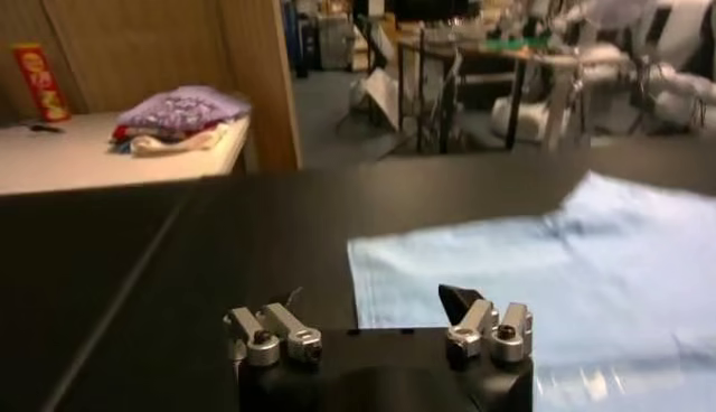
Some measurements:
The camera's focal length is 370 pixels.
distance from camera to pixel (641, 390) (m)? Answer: Its depth is about 0.303 meters.
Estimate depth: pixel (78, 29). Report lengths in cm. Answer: It's about 114.7 centimeters away.
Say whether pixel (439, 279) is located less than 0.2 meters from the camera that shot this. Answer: No.
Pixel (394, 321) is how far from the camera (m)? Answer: I'd estimate 0.373 meters.
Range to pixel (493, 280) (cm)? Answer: Pixel (493, 280) sits about 42.4 centimeters away.
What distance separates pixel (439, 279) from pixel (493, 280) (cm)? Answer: I'd say 6.3 centimeters.
